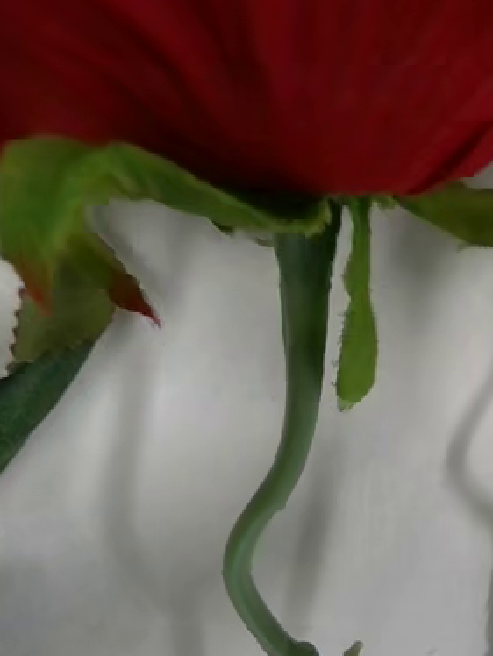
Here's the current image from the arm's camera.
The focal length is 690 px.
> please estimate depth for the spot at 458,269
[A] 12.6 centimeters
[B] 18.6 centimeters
A
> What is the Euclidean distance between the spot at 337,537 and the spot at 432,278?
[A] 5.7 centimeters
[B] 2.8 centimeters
A
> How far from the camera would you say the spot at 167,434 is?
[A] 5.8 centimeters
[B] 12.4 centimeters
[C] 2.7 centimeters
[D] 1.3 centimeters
B
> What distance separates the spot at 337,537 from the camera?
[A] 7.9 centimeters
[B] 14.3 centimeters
B
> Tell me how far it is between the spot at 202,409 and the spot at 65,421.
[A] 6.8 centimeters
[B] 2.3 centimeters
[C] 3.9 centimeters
B
